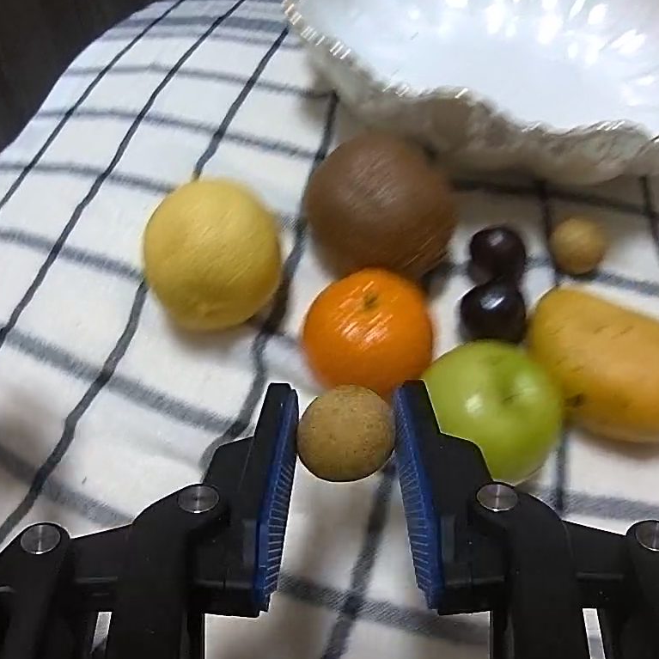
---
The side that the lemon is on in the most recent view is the left.
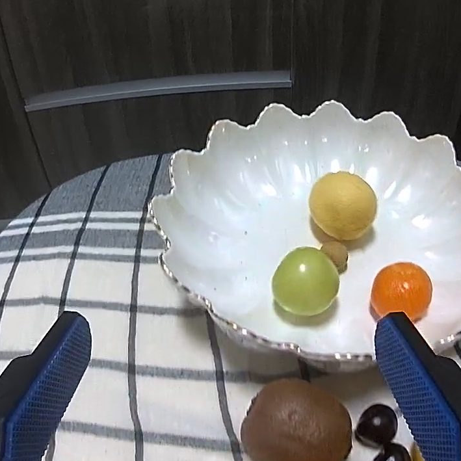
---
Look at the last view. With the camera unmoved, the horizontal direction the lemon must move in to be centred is left.
